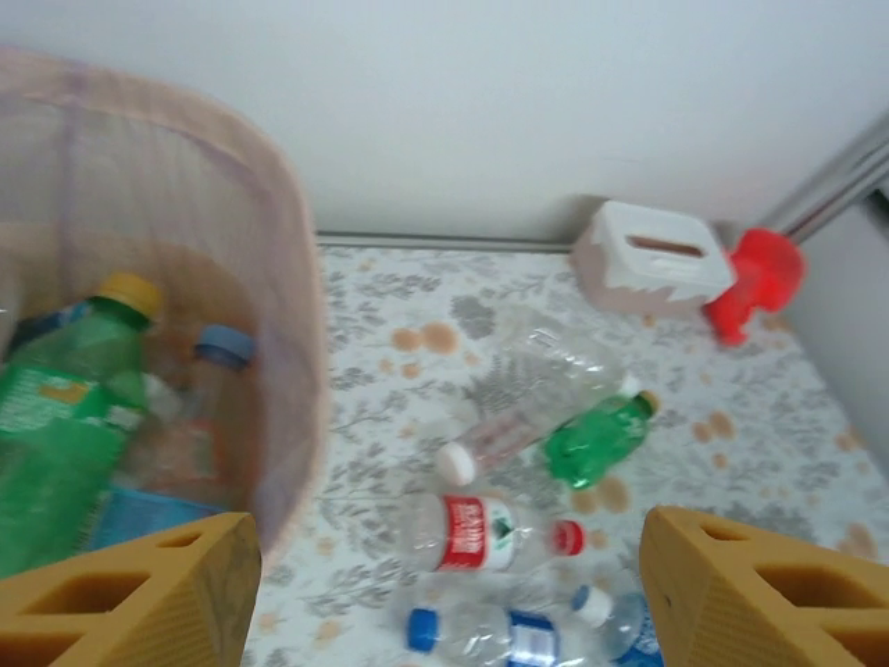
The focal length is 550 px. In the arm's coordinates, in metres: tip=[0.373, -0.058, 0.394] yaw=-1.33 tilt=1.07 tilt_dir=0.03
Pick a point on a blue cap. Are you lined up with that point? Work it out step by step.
Blue cap: pixel (225, 343)
Where the gripper would land if lowered straight down: (270, 663)
Gap right in the picture ≈ -0.063 m
Gap up in the picture ≈ 0.148 m
Picture right, in the arm's axes = (cos(yaw), sin(yaw)) = (cos(-1.33), sin(-1.33)) = (0.238, -0.971)
Picture up, in the arm's axes = (-sin(yaw), cos(yaw)) = (0.971, 0.238)
Move = gap right × picture right + gap up × picture up = -0.063 × (0.238, -0.971) + 0.148 × (0.971, 0.238) = (0.129, 0.096) m
Target = tip + move = (0.373, -0.058) + (0.129, 0.096) = (0.502, 0.038) m
Distance to move = √(0.129² + 0.096²) = 0.161 m
Lined up (within 0.02 m)? 0.161 ≥ 0.02, so no
